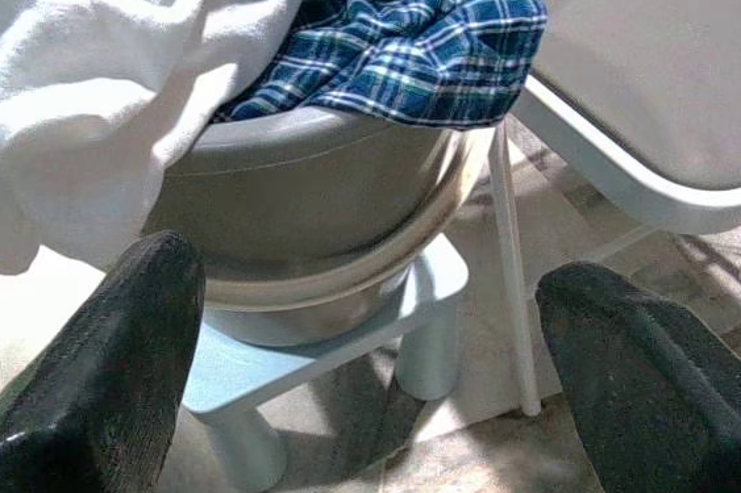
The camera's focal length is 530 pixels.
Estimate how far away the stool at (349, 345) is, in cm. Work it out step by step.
Actual size ≈ 27.0 cm
Opposite edges: (203, 422), (464, 286)
Size in pixels = sqrt((464 - 203)^2 + (422 - 286)^2) = 294 px
Distance from the camera = focal length * actual size / size in pixels = 530 * 27.0 / 294 = 48.7 cm
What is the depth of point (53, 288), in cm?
87.7
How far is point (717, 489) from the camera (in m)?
0.061
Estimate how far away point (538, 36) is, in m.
0.213
